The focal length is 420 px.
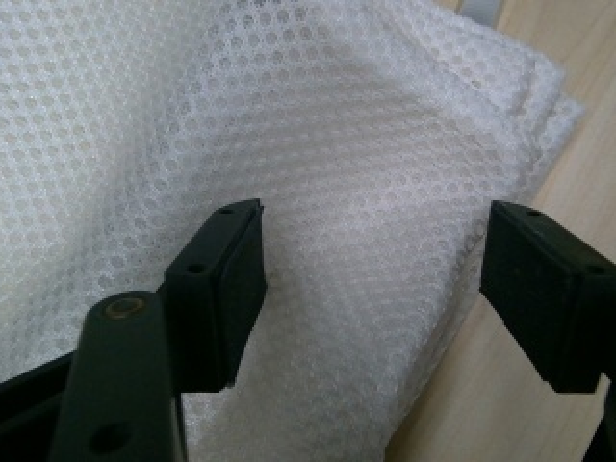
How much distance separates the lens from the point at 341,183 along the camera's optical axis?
0.105 m

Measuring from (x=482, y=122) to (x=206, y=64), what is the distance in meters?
0.073

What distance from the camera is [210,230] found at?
8.4 cm

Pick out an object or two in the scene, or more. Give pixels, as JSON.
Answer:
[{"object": "mesh cloth", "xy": [228, 116]}]

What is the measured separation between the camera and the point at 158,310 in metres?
0.068

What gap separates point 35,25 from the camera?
12.9 centimetres

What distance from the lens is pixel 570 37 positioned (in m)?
0.126

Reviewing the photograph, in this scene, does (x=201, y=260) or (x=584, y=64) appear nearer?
(x=201, y=260)

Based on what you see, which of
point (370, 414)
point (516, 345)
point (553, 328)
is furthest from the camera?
point (516, 345)

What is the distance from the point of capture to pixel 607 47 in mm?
125

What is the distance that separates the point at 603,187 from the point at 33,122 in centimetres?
17.3

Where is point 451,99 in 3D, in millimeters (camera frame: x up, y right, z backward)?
(32, 35, -100)

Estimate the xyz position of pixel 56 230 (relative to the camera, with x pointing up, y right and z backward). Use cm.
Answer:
(0.0, -6.7, -11.8)

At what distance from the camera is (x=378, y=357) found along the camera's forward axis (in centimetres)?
9.4

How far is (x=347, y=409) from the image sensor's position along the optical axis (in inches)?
3.63

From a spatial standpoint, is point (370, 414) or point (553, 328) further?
point (370, 414)

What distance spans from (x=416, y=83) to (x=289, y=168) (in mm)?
38

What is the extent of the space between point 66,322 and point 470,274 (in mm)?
101
